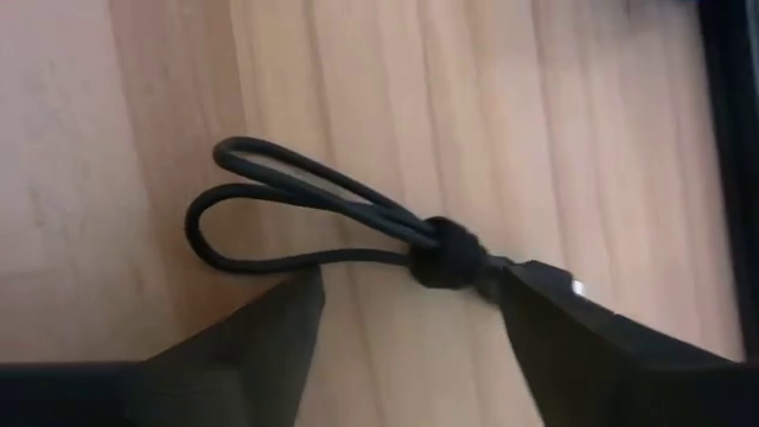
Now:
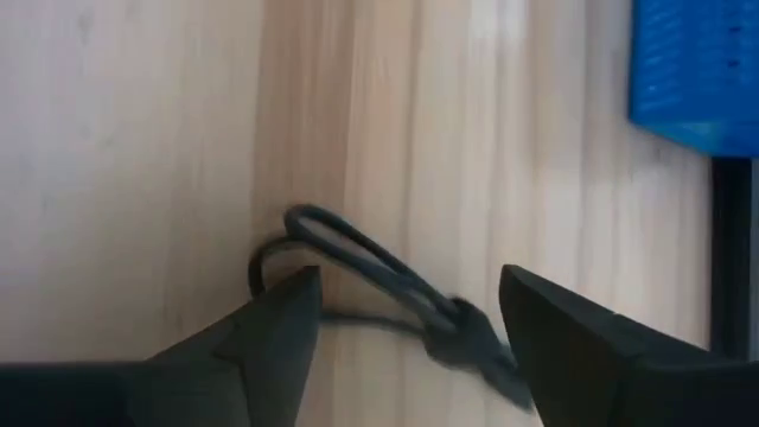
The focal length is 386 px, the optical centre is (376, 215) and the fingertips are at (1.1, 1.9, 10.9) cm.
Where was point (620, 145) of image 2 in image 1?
[580, 10]
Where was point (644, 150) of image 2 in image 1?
[611, 9]
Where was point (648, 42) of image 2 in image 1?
out of view
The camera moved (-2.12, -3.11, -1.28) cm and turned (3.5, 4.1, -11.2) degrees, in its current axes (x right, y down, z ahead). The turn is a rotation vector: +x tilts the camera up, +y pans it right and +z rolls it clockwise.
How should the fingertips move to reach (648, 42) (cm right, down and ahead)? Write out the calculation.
In image 1: out of view, so can't triangulate
Estimated depth ≈ 18.2 cm
Right of the camera ≈ 13.0 cm
Down from the camera ≈ -8.3 cm
From the fingertips = (right, down, depth) − fingertips = (13.0, -8.3, 18.2) − (1.1, 1.9, 10.9) = (11.9, -10.2, 7.3) cm
Between the fingers? no
